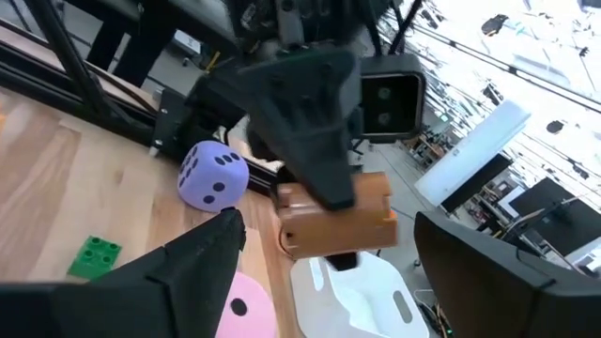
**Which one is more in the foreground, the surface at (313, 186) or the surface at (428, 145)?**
The closer one is the surface at (313, 186).

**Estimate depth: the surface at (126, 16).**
Looks like 0.714 metres.

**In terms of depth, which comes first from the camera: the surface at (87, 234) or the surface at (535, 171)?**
Pretty sure it's the surface at (87, 234).

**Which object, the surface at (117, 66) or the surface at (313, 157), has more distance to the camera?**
My answer is the surface at (117, 66).

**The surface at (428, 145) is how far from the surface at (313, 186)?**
6.522 metres or so.

